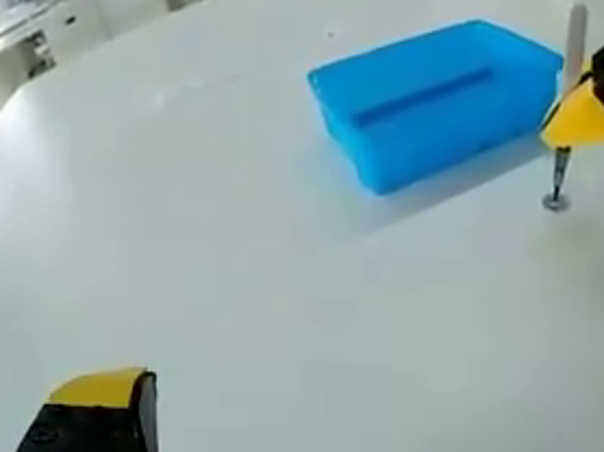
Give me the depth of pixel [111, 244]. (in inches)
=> That's 14.4 inches.
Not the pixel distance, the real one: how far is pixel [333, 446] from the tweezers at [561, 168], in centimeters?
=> They're about 20.0 centimeters apart.
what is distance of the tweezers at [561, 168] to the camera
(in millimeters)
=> Somewhere near 238 millimeters.
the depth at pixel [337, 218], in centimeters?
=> Looks like 30.7 centimeters.
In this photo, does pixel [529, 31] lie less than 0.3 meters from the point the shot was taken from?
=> no
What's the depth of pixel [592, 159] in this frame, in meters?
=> Around 0.267 meters.
